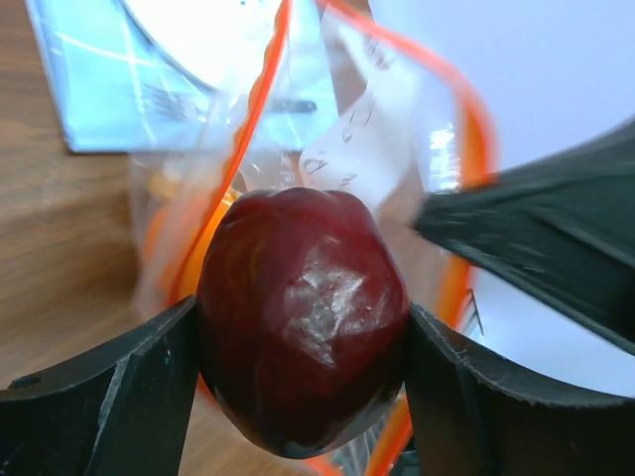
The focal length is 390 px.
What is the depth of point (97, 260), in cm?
26.9
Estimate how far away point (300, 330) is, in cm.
10.5
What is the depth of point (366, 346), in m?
0.113
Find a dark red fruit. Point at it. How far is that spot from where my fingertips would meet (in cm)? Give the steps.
Where the fingertips would meet: at (302, 305), depth ≈ 14.8 cm
Dark red fruit: at (303, 328), depth ≈ 10.5 cm
Ahead = object depth - fingertip depth = 10.5 - 14.8 = -4.3 cm
Right of the fingertips ≈ 0.3 cm
Down from the fingertips ≈ -0.1 cm
Total distance = √(ahead² + right² + down²) = √((-4.3)² + 0.3² + (-0.1)²) = 4.3 cm
